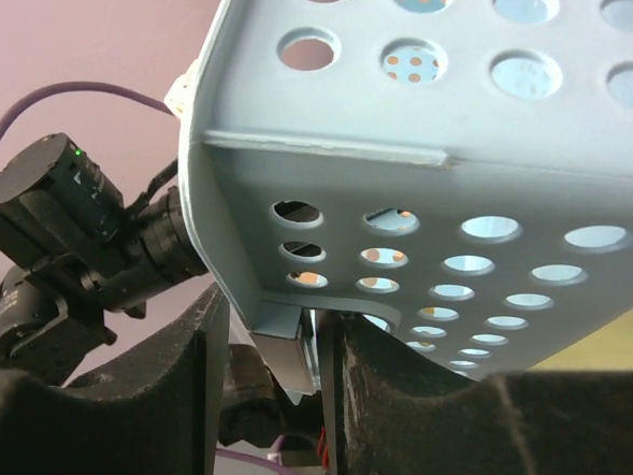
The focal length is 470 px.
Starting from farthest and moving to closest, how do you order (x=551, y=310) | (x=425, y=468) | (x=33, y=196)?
(x=33, y=196) → (x=551, y=310) → (x=425, y=468)

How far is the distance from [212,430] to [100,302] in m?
0.227

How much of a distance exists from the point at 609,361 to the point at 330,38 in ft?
1.049

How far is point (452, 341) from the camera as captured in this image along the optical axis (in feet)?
0.452

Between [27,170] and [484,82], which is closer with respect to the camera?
[484,82]

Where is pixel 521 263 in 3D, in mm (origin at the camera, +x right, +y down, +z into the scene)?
(39, 5, 94)

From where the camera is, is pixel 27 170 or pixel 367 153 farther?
pixel 27 170

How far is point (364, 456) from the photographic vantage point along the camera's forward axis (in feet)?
0.215

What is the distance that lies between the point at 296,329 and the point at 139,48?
0.548 metres

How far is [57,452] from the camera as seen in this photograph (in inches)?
1.49

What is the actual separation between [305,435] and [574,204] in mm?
457

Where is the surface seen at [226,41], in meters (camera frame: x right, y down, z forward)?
(-0.014, -0.031, 0.072)

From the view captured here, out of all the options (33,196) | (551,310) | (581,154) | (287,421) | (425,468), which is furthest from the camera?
(287,421)

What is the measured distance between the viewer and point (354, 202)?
8.0 cm

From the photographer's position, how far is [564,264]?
0.093 m

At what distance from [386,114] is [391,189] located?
0.039 feet

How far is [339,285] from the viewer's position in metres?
0.111

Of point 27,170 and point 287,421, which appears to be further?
point 287,421

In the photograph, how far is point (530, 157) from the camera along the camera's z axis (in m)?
0.070

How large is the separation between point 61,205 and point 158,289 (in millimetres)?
82

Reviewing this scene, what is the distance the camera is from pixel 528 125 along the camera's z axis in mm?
72

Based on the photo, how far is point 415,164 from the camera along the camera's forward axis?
2.76 inches

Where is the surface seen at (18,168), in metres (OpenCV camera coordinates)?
(-0.170, -0.040, 0.252)
